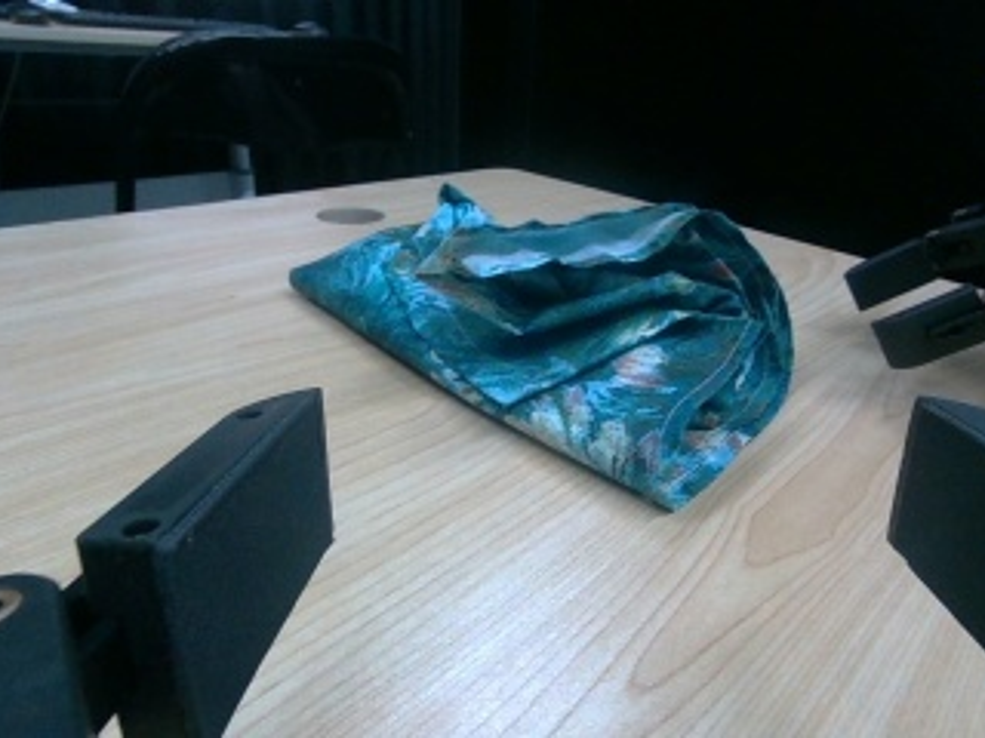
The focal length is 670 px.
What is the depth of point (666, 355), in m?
0.247
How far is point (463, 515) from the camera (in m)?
0.205
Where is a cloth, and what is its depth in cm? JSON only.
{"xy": [567, 330], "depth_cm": 27.0}
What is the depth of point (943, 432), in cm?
8.7
